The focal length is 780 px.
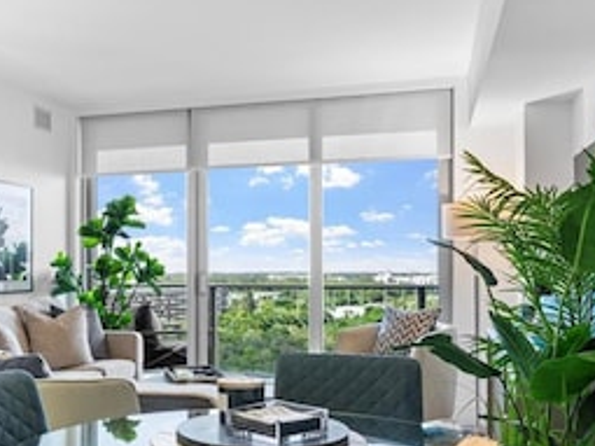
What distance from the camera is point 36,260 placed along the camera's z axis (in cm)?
634

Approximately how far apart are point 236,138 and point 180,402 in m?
2.73

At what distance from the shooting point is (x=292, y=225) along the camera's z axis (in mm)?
6831

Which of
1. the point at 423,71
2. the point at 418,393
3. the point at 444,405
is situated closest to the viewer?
the point at 418,393

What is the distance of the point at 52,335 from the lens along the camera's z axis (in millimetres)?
5429

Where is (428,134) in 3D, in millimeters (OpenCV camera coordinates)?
(1019, -705, 6607)

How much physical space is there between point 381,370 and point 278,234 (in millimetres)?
4094

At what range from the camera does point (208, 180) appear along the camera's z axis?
6.96 meters

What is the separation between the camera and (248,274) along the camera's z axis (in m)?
6.85

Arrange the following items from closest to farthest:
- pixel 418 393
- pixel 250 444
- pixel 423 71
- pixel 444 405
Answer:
pixel 250 444 < pixel 418 393 < pixel 444 405 < pixel 423 71

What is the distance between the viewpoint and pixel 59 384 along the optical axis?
3027 millimetres

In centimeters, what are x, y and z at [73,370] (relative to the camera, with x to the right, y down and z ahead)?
(-159, 105, 533)

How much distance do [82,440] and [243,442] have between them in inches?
22.2

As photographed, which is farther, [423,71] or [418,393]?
[423,71]

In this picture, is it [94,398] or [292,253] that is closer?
[94,398]

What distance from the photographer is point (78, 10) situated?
4.42 meters

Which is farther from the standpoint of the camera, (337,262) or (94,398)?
(337,262)

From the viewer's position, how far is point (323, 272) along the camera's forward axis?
672cm

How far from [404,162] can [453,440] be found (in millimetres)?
4493

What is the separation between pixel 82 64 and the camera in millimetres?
5591

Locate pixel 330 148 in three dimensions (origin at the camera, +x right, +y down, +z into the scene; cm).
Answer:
(25, -62, 673)

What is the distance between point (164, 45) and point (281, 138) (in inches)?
71.0

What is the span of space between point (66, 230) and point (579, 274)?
5.36 m
